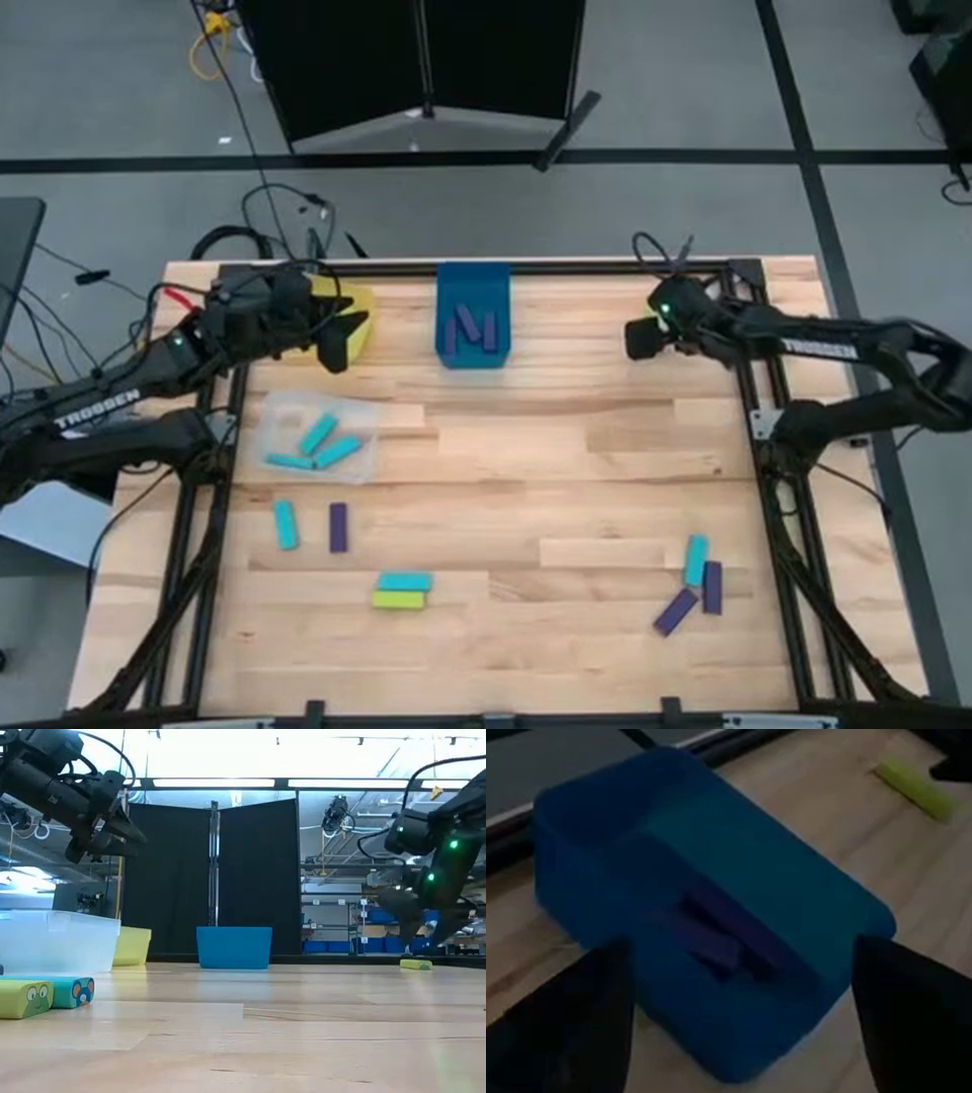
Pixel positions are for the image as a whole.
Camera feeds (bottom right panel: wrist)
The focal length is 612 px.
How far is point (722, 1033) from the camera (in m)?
0.295
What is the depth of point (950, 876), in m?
0.507
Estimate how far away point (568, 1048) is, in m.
0.067
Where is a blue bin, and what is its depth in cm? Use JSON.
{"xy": [645, 850], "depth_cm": 41.6}
